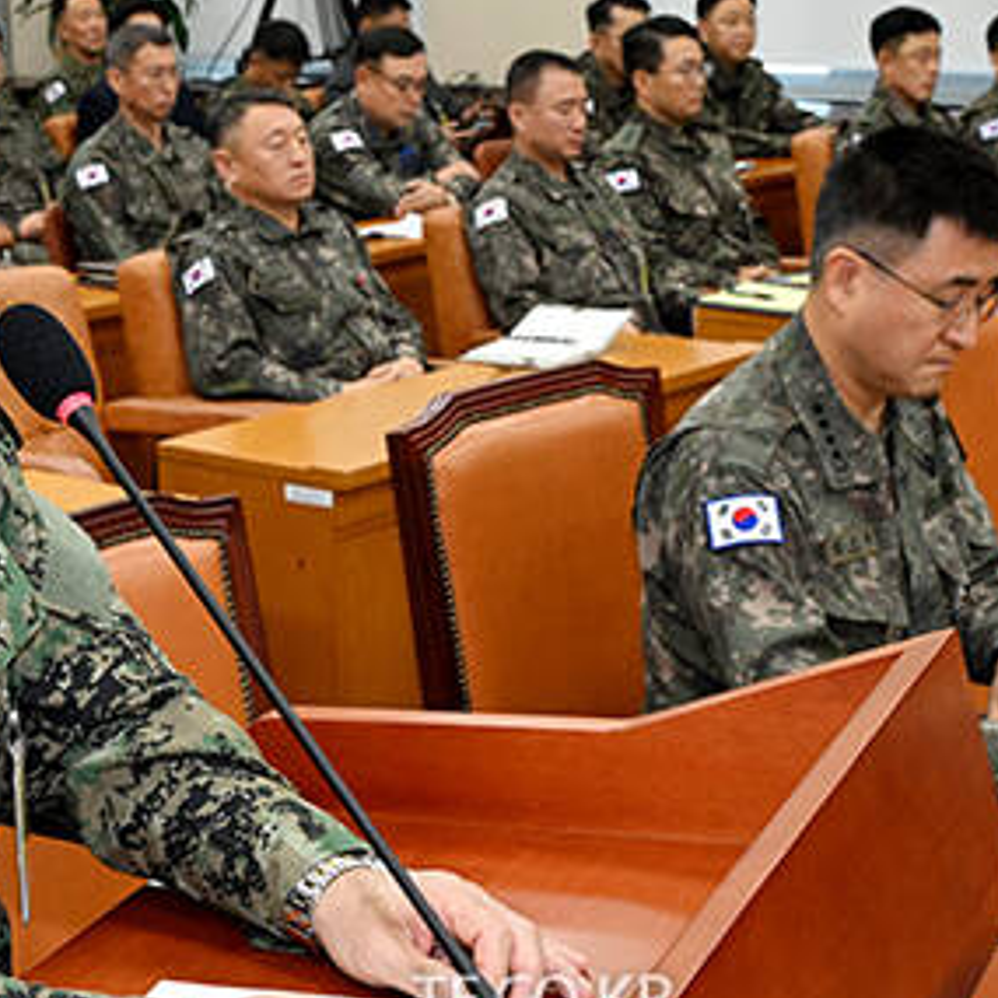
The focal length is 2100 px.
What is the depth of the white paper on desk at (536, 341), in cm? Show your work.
Edges: (461, 358), (632, 314)
True size ≈ 33.2 cm
Size in the image = sqrt((632 - 461)^2 + (358 - 314)^2) = 177 px
Depth = focal length * true size / size in the image = 2100 * 33.2 / 177 = 393.9 cm
